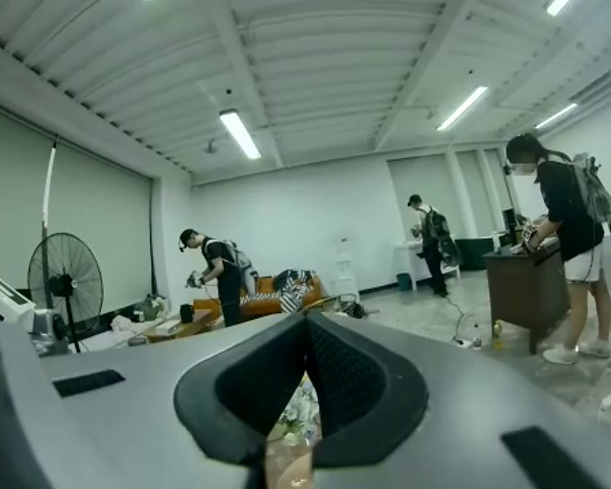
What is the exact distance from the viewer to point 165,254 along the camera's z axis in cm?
293.0

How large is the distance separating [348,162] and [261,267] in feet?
8.817

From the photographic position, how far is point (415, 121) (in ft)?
9.880

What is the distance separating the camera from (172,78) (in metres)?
1.405

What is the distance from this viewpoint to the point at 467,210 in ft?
12.382

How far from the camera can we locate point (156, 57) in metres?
1.114

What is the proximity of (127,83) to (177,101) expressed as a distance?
587 mm

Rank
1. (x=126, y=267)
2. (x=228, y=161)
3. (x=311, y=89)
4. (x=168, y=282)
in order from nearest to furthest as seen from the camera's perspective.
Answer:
(x=311, y=89) < (x=126, y=267) < (x=168, y=282) < (x=228, y=161)

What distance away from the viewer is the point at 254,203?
3.901 metres

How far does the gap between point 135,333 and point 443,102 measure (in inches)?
214.20

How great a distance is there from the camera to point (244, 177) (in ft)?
12.851

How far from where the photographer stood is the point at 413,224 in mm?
3903

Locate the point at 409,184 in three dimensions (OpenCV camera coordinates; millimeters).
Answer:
(2198, -1208, 3945)

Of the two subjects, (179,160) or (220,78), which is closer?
(220,78)

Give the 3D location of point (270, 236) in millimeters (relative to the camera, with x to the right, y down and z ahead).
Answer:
(-658, -148, 3889)

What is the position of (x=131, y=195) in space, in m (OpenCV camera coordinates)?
(-2.637, -0.661, 2.514)

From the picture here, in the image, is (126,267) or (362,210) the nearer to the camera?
(126,267)

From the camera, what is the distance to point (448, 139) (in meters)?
3.577

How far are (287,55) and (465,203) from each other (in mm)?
4437

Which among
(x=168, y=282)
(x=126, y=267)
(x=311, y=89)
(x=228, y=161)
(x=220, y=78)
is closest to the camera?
(x=220, y=78)

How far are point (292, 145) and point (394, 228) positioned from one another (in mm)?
2491

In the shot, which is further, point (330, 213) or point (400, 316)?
point (330, 213)

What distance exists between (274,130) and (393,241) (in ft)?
9.619
